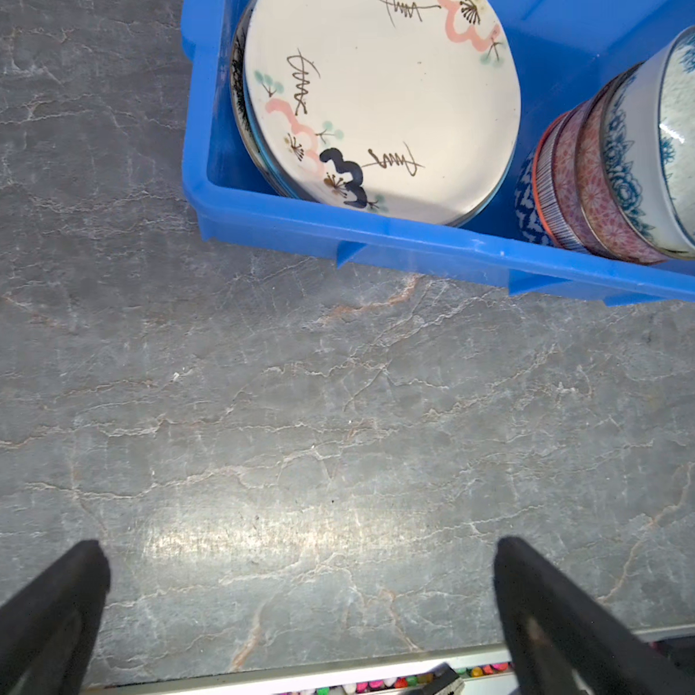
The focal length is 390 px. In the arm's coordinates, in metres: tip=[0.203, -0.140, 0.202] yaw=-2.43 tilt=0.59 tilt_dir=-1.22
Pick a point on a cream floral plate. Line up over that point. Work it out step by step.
Cream floral plate: at (383, 85)
Where the gripper would land: (226, 439)
Offset right in the image ≈ 0.107 m
Offset up in the image ≈ 0.238 m
Image right, in the arm's axes = (cos(yaw), sin(yaw)) = (cos(-2.43), sin(-2.43)) = (-0.757, -0.653)
Image up, in the arm's axes = (-sin(yaw), cos(yaw)) = (0.653, -0.757)
Move = offset right × image right + offset up × image up = 0.107 × (-0.757, -0.653) + 0.238 × (0.653, -0.757) = (0.074, -0.250) m
New position = tip + move = (0.203, -0.140) + (0.074, -0.250) = (0.277, -0.390) m
Length of the move = √(0.074² + (-0.250)²) = 0.261 m
Lined up before moving (within 0.02 m)? 0.261 ≥ 0.02, so no
